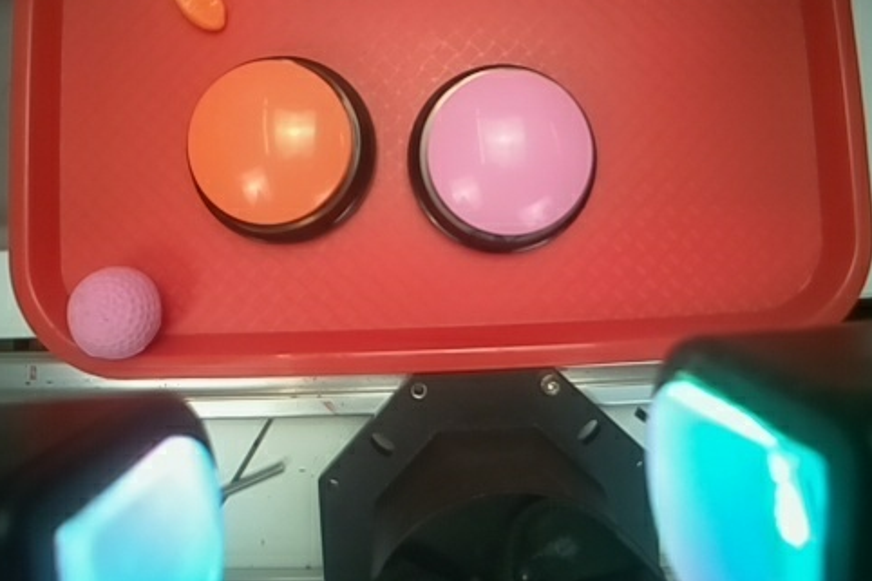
[request] From the camera's spot, on which side of the pink button at (505,156) should I tell someone to look for the orange dome button at (274,145), left or right?
[reply] left
[request] Between the pink button at (505,156) and the orange dome button at (274,145), which would max() with key set to pixel x return, the orange dome button at (274,145) or the pink button at (505,156)?
[reply] the pink button
